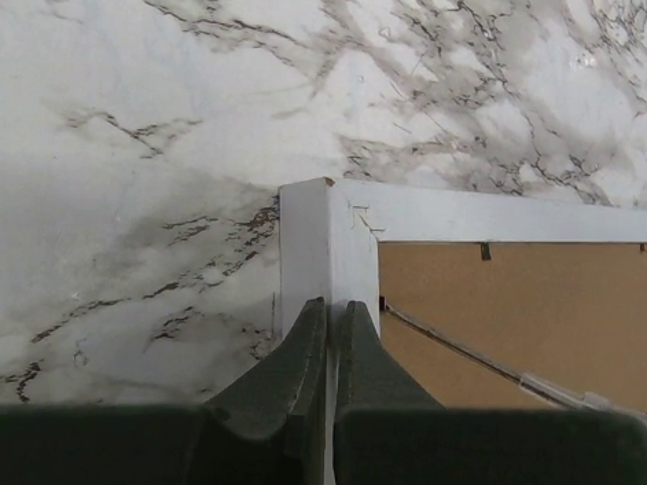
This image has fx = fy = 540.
Operator: Looking at this photo, is the spot at pixel (456,329) or the spot at pixel (290,213) farther from where the picture was taken?
Robot: the spot at pixel (456,329)
Operator: What's the spatial distance between the spot at pixel (302,345) and the spot at pixel (166,430)?
Robot: about 0.074 m
Operator: Now find how far the spot at pixel (290,213) is from the spot at pixel (456,329).
Robot: about 0.078 m
Operator: What is the depth value of the spot at pixel (166,430)?
Robot: about 0.035 m
Operator: Q: distance between the spot at pixel (58,94) and the spot at pixel (341,242)?
Robot: about 0.078 m
Operator: Which object lies further away from the lens, the spot at pixel (58,94) or the spot at pixel (302,345)?
Robot: the spot at pixel (58,94)
Operator: Compute the depth of the spot at pixel (341,242) in camera coordinates.
Robot: about 0.148 m
